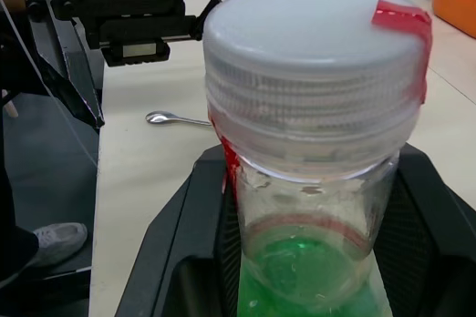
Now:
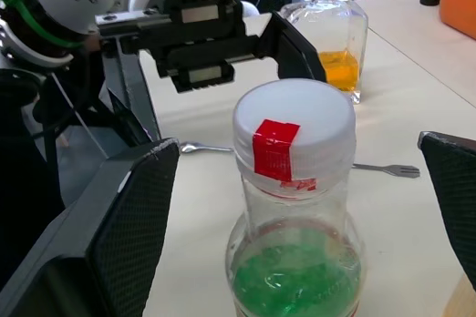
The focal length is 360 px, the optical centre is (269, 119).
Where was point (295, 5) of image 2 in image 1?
out of view
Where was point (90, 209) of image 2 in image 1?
on the gripper
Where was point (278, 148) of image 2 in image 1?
moved
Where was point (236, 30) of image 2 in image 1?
moved
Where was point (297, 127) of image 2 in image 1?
moved
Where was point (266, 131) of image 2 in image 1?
moved
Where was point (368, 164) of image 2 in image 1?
hidden
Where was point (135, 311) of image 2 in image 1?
on the gripper
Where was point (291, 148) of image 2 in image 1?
moved
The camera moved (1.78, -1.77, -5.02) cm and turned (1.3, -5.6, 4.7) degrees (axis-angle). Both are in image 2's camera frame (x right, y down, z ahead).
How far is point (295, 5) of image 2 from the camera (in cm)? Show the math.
Match in image 1: out of view, so can't triangulate
Depth by eye: about 39.9 cm
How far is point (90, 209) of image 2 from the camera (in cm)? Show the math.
Match in image 1: it moves with the camera, so can't triangulate
Depth by eye: about 6.2 cm
